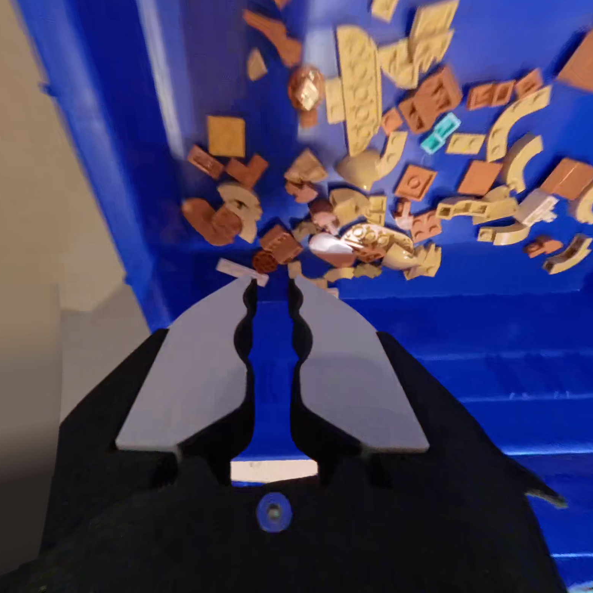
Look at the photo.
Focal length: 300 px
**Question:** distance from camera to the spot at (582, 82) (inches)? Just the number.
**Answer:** 5.5

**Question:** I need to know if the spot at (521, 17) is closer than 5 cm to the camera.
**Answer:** no

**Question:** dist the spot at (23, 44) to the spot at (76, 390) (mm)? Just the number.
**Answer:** 257

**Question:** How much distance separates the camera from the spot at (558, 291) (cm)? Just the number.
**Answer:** 22.6

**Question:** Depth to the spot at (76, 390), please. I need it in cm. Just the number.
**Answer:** 26.4

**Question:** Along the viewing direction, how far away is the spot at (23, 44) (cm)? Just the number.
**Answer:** 11.8

